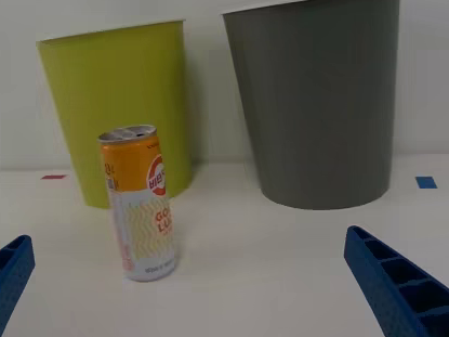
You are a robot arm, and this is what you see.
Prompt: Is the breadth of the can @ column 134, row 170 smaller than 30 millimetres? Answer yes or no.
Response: No

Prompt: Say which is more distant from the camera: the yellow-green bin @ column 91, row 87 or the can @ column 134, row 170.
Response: The yellow-green bin

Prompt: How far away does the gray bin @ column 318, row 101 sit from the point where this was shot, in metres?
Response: 0.433 metres

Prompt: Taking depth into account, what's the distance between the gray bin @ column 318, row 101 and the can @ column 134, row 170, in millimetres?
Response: 203 millimetres

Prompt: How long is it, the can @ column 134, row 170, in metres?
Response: 0.139 metres

